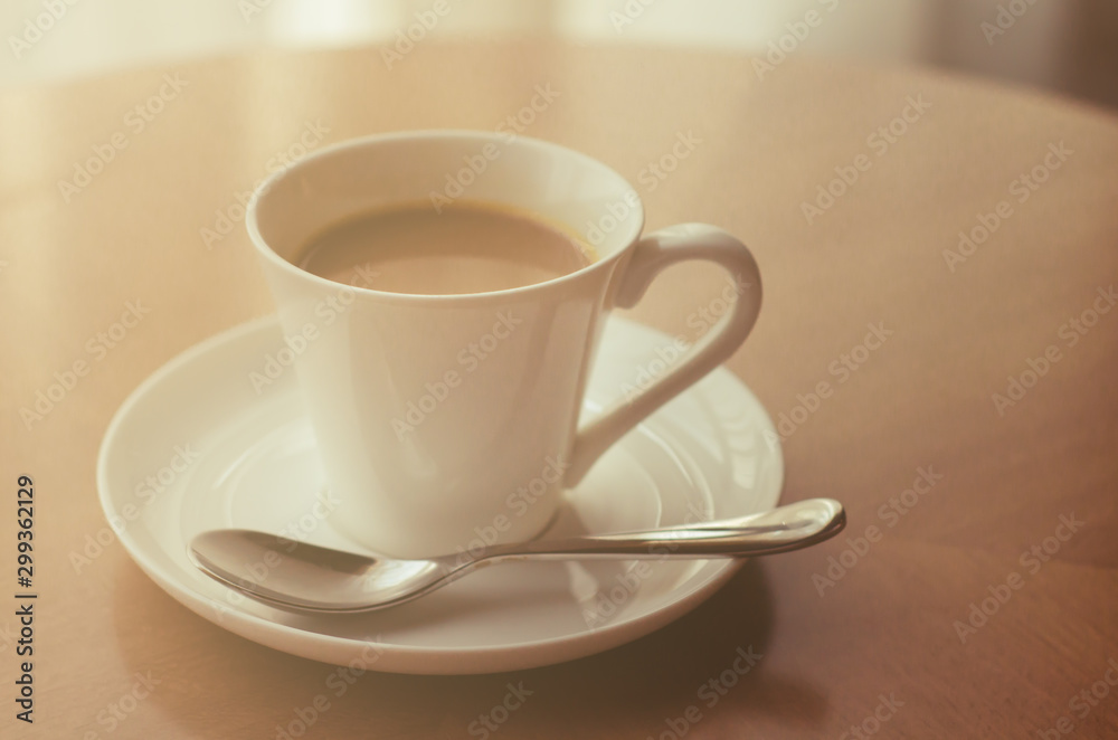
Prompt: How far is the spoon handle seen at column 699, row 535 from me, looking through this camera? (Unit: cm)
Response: 33.9 cm

